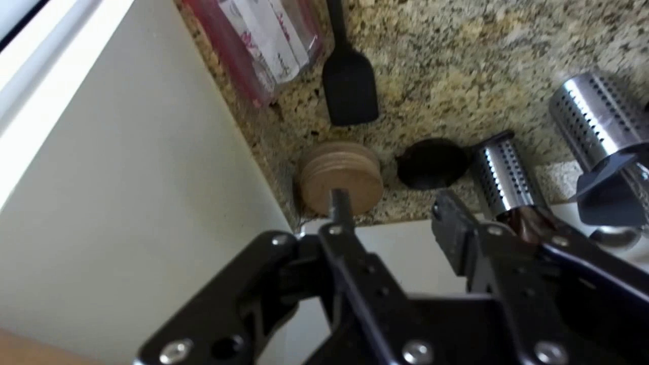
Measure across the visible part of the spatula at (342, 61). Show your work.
Physical span ≈ 7.8 cm
Opposite edges: (324, 64), (367, 59)
Span in pixels = √((367 − 324)² + (64 − 59)²) = 43 px
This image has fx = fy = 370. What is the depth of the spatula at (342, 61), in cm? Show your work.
Distance from the camera = focal length × physical span / span in pixels = 370 × 7.8 / 43 = 67.1 cm
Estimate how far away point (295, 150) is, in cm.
83.3
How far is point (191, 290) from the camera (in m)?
0.437
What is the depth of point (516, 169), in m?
0.750
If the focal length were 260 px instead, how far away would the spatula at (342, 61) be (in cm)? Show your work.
Distance from the camera = focal length × physical span / span in pixels = 260 × 7.8 / 43 = 47.2 cm
